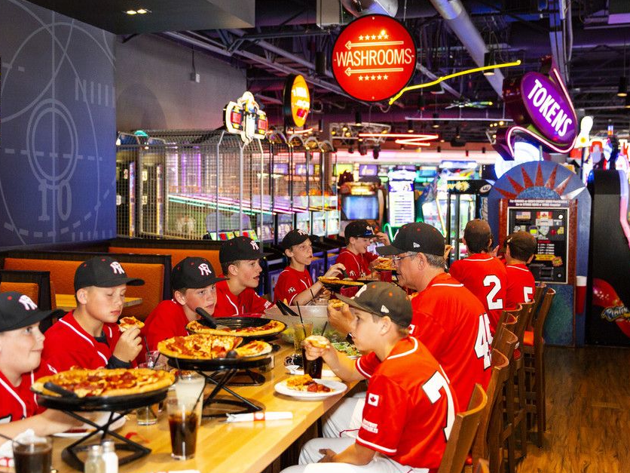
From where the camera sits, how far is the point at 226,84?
1521 centimetres

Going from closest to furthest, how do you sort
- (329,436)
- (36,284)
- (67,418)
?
(67,418) → (329,436) → (36,284)

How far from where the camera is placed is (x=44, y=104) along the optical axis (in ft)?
26.9

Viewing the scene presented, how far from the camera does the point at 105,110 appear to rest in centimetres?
948

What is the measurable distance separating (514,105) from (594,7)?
4.85m

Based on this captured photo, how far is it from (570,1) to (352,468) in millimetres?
9043

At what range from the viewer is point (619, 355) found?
904 cm

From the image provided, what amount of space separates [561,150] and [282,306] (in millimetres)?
6926

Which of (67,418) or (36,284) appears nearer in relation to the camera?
(67,418)

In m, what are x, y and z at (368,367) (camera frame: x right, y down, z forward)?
(0.25, 0.62, 3.28)

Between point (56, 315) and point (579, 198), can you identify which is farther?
point (579, 198)

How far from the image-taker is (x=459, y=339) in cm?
359

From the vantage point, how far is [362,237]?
24.3ft

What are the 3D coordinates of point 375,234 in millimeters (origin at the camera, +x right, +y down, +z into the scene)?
(737, -28, 8462)

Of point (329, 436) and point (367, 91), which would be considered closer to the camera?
point (329, 436)

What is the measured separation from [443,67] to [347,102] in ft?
22.4

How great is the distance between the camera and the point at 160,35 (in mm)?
12151

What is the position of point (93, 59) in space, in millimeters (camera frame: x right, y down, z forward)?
(-2960, -2352, 9137)

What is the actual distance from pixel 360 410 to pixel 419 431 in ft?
3.82

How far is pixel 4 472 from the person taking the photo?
202 centimetres

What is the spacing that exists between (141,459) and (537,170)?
8448mm

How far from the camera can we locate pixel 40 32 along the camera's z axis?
8.07 meters

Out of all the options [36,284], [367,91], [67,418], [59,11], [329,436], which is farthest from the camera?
[59,11]
